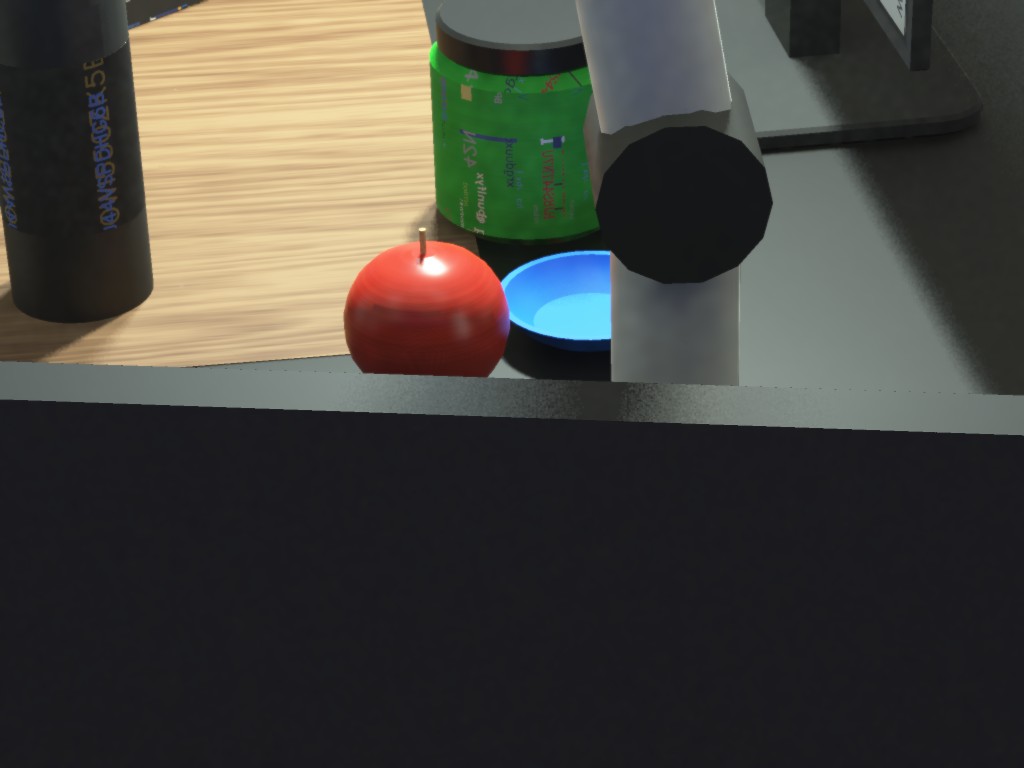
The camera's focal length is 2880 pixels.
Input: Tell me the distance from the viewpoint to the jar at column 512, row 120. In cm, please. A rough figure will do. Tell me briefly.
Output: It's about 122 centimetres away.
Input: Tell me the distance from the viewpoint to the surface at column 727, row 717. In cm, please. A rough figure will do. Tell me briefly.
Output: It's about 77 centimetres away.
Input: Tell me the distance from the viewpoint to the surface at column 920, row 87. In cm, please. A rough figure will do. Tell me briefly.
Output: It's about 136 centimetres away.
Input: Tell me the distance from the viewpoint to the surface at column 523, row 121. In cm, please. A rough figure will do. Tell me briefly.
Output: It's about 122 centimetres away.
